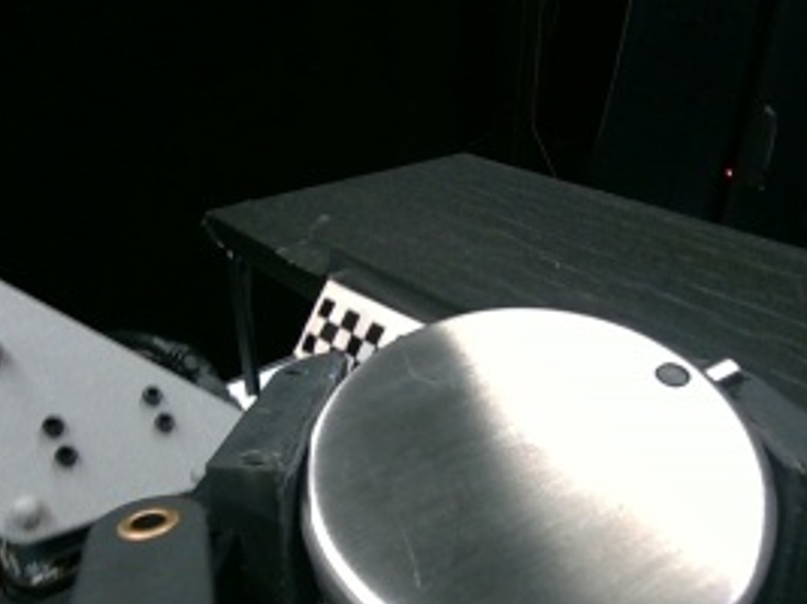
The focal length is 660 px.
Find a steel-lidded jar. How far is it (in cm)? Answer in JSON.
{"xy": [539, 517], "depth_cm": 5.7}
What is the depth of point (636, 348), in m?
0.072
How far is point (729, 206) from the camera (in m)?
1.565
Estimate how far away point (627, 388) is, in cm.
6.8
